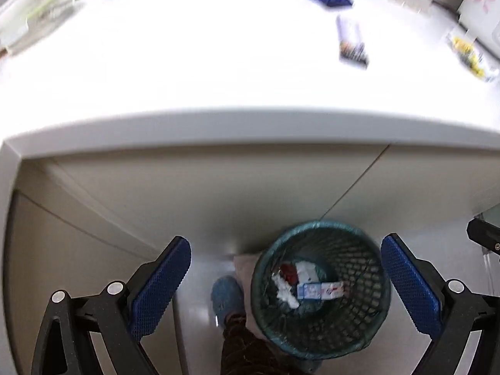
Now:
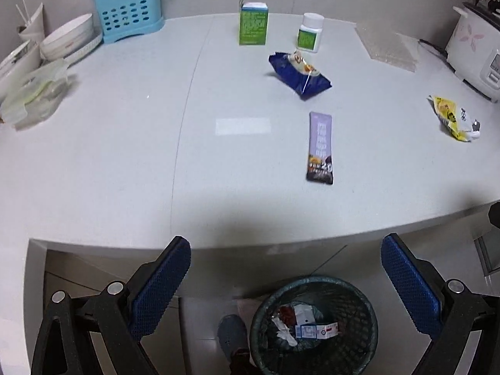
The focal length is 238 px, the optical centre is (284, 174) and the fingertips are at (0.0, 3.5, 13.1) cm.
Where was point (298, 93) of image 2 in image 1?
[323, 1]
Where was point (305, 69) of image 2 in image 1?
out of view
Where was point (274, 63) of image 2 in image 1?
out of view
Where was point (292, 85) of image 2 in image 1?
out of view
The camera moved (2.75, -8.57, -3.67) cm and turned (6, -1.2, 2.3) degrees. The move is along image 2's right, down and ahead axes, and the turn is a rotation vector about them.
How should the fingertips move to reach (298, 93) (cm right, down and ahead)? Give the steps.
Same point in image 1: (323, 1)
Lens distortion: too large to triangulate
Depth ≈ 30.7 cm
Right of the camera ≈ 1.8 cm
Down from the camera ≈ -11.0 cm
Offset = (right, down, depth) - fingertips = (1.8, -11.0, 30.7) - (0.0, 3.5, 13.1) = (1.8, -14.5, 17.6) cm
Between the fingers? no
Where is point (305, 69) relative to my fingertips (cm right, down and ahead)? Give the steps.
Same point in image 1: out of view, so can't triangulate
Depth ≈ 28.8 cm
Right of the camera ≈ 2.7 cm
Down from the camera ≈ -13.8 cm
Offset = (right, down, depth) - fingertips = (2.7, -13.8, 28.8) - (0.0, 3.5, 13.1) = (2.7, -17.3, 15.7) cm
Between the fingers? no
